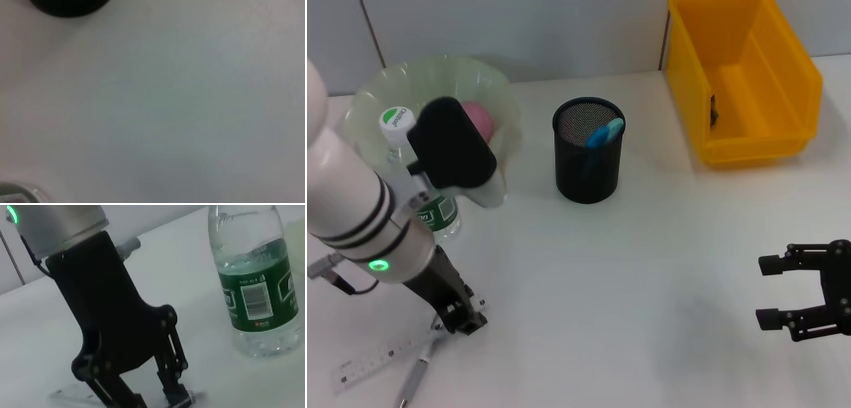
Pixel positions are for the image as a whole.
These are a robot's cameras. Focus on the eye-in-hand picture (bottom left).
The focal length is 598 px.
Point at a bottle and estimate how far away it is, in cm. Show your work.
Location: (255, 261)
Opposite edges: (212, 254), (284, 240)
Size in the image = sqrt((284 - 212)^2 + (254 - 240)^2) = 73 px
Real size: about 5.8 cm
Distance from the camera = focal length * real size / size in the image = 598 * 5.8 / 73 = 47.5 cm
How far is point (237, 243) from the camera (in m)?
0.472
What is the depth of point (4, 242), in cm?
86.3
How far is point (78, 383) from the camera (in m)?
0.576
